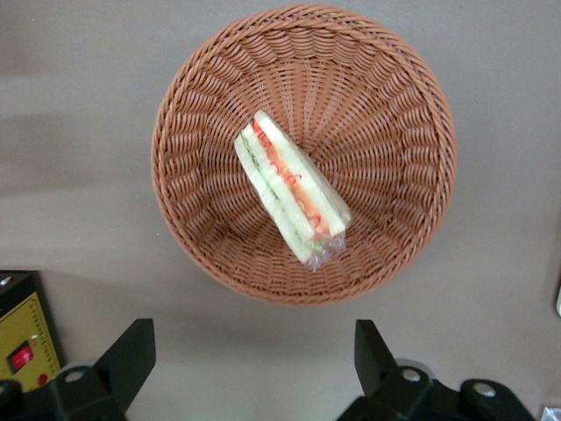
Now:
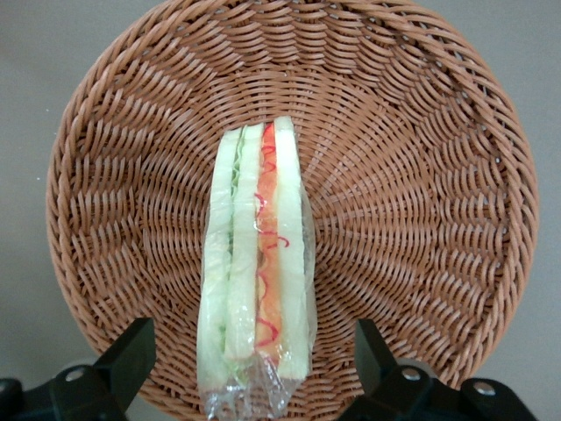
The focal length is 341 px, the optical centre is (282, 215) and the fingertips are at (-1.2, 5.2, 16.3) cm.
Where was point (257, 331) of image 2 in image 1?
[311, 223]
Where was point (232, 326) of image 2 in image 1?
[298, 228]
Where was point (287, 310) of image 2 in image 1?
[317, 205]
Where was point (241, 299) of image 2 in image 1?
[294, 214]
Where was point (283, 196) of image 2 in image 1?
[283, 154]
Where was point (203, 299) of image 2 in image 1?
[279, 226]
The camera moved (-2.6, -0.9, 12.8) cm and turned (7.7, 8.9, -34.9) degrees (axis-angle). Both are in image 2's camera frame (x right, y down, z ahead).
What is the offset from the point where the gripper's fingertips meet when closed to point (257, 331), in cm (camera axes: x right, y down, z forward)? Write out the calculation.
In image 1: (311, 223)
Lens distortion: small
Corrected for the turn = (311, 223) rotated by (-7.7, -8.9, 34.9) degrees = (237, 266)
Disparity in y = 266 - 331 = -65 px
Pixels from centre = 266 - 215 = 51 px
Depth = (focal length * move down - pixels from centre * move ahead) / disparity = (341 * (-0.9) - 51 * 12.8) / (-65) = (-306.9 - 652.8) / (-65) = -959.7 / (-65) = 14.8 cm
Right of the camera = (x - centre x) * depth / focal length = (257 - 282) * 14.8 / 341 = -1.1 cm
Down from the camera = (y - centre y) * depth / focal length = (331 - 215) * 14.8 / 341 = 5.0 cm
Offset = (right, down, depth) - fingertips = (-1.1, 5.0, 14.8) - (-1.2, 5.2, 16.3) = (0.1, -0.2, -1.5) cm
Would closing now pinch that exact spot? yes
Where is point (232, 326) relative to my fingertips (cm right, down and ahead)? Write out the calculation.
In image 1: (298, 228)
Lens distortion: small
Corrected for the turn = (298, 228) rotated by (-7.7, -8.9, 34.9) degrees = (224, 263)
Disparity in y = 263 - 326 = -63 px
Pixels from centre = 263 - 215 = 48 px
Depth = (focal length * move down - pixels from centre * move ahead) / disparity = (341 * (-0.9) - 48 * 12.8) / (-63) = (-306.9 - 614.4) / (-63) = -921.3 / (-63) = 14.6 cm
Right of the camera = (x - centre x) * depth / focal length = (232 - 282) * 14.6 / 341 = -2.1 cm
Down from the camera = (y - centre y) * depth / focal length = (326 - 215) * 14.6 / 341 = 4.8 cm
Offset = (right, down, depth) - fingertips = (-2.1, 4.8, 14.6) - (-1.2, 5.2, 16.3) = (-0.9, -0.4, -1.7) cm
Would closing now pinch that exact spot? yes
